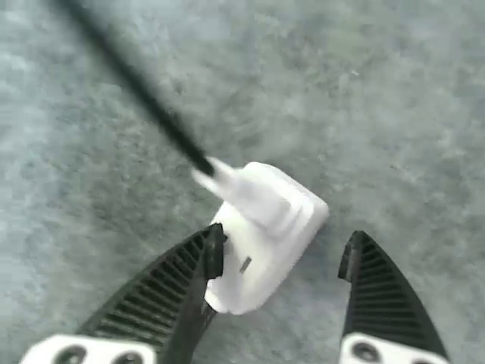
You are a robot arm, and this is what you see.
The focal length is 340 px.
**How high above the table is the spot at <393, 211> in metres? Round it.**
It's 0.00 m up.

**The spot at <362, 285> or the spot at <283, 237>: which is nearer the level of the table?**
The spot at <283, 237> is lower.

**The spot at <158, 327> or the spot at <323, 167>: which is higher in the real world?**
The spot at <158, 327> is higher.

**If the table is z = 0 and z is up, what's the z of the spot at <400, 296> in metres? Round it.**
Its height is 0.04 m.

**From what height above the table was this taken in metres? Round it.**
The camera is at 0.13 m.

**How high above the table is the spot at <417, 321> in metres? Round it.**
It's 0.05 m up.

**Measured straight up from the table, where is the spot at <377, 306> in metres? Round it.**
It's 0.05 m up.

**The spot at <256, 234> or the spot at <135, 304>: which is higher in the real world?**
It's the spot at <135, 304>.

